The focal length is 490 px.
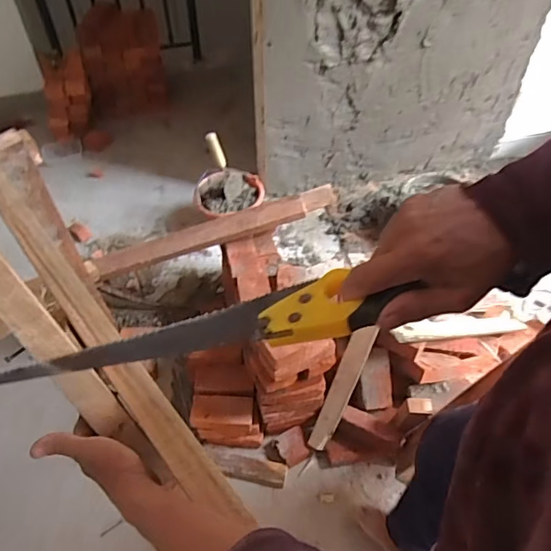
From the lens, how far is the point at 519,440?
0.312 metres

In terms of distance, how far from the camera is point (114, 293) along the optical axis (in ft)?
4.825

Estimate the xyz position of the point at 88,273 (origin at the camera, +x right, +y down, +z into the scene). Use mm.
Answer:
(-484, -3, 1231)

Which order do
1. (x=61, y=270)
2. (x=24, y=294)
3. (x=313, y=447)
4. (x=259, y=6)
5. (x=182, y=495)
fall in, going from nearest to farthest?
(x=182, y=495) → (x=24, y=294) → (x=61, y=270) → (x=313, y=447) → (x=259, y=6)

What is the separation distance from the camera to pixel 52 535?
1188 mm

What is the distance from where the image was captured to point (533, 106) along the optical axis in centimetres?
191.9

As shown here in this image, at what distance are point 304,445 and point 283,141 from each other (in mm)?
1012

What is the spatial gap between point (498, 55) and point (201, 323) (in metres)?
1.682

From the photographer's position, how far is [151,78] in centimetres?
208.7

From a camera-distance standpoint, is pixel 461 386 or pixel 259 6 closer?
pixel 461 386

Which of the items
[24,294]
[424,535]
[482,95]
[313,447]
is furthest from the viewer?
[482,95]

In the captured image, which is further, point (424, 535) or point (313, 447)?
point (313, 447)

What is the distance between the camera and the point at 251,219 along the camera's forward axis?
1299 mm

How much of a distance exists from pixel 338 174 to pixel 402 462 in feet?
3.649

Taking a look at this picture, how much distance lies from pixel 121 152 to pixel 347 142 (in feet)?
3.057

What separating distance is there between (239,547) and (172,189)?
172.9 cm

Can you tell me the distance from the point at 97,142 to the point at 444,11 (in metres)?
1.330

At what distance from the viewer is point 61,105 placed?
6.566 ft

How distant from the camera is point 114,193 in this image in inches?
73.78

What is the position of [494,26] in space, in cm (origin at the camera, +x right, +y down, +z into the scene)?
(66.6, -75.6, 163.5)

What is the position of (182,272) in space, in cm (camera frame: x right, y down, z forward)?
(-32.8, -0.6, 169.5)

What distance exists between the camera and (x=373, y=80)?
164.5cm

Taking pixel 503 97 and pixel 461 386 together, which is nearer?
pixel 461 386
